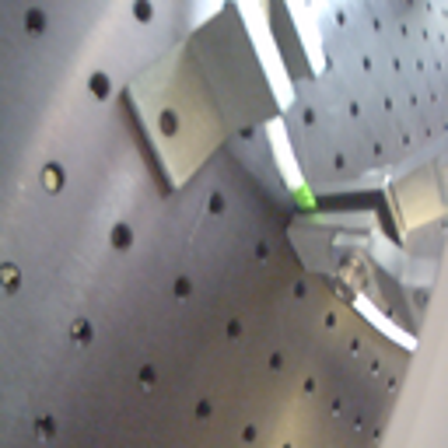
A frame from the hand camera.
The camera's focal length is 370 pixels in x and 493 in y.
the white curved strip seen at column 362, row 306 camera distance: 17.4 centimetres.
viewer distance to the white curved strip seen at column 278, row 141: 12.7 centimetres.
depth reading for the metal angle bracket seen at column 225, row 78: 11.3 centimetres.
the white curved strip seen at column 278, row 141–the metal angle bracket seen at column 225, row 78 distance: 2.6 centimetres.
